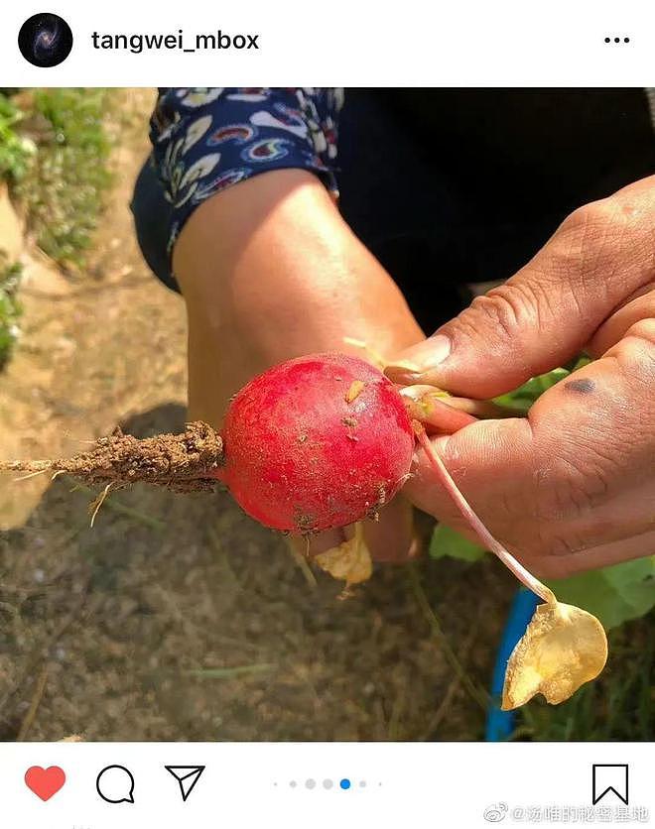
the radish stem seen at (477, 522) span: 5.0 cm
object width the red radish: 4.2 cm
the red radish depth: 26.1 cm
